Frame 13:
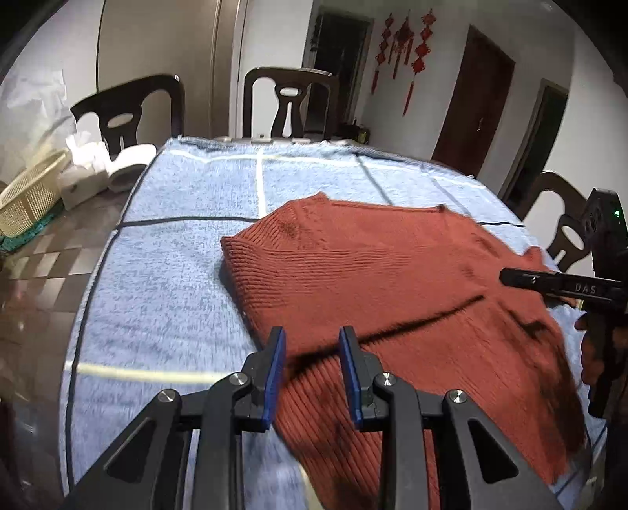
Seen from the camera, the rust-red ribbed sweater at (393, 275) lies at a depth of 20.1 cm.
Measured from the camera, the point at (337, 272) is 18.9 cm away.
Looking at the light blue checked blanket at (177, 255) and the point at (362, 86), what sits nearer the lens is the light blue checked blanket at (177, 255).
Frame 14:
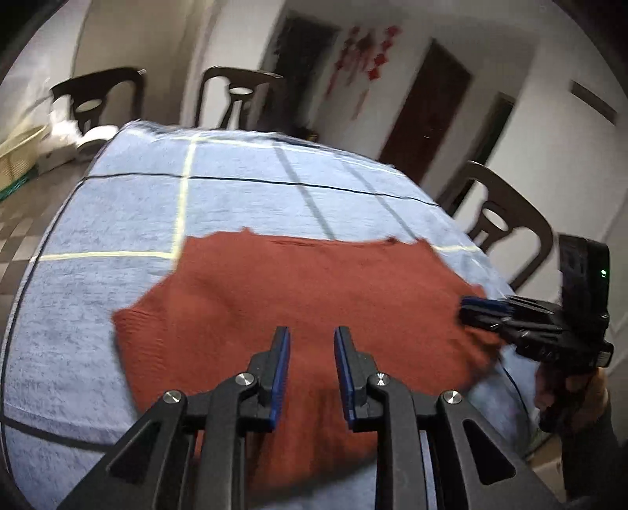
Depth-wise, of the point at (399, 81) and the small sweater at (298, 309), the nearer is the small sweater at (298, 309).
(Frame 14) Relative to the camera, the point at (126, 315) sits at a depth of 11.7 cm.
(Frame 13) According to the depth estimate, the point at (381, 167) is 38.6 cm from the camera.
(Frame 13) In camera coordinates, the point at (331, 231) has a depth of 23.2 cm.
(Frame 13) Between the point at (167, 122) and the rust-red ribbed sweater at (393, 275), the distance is 74.7 cm.
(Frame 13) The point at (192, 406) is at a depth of 6.6 cm.
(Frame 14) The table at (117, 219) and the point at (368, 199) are 37.6 cm apart.
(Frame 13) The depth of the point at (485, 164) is 220.8 cm.
